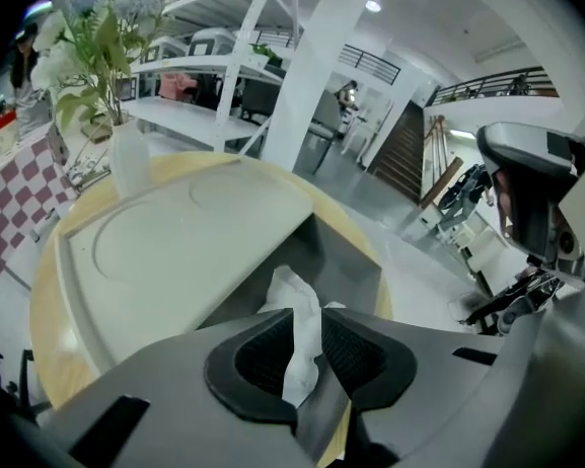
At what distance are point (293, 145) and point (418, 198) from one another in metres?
3.031

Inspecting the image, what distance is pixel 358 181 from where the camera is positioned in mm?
2031

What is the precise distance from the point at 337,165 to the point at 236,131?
5.681 feet

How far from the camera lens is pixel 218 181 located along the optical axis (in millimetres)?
169

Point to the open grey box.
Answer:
(346, 264)

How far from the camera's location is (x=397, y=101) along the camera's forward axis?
6.115ft

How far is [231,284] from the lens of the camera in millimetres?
106

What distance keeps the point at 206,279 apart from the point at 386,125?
3386 millimetres

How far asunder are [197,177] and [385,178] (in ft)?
10.754

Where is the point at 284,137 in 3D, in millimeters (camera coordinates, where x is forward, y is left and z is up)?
(1012, 69, 708)

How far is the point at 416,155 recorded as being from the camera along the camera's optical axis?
2887 millimetres

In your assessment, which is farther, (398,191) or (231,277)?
(398,191)

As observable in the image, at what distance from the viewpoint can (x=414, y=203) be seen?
96.48 inches

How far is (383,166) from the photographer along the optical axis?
266.8 cm

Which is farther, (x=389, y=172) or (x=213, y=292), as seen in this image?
(x=389, y=172)

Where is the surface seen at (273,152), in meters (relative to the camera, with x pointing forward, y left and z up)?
(1.101, 0.156, 0.630)

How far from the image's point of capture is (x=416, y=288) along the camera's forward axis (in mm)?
1000

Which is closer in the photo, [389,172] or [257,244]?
[257,244]
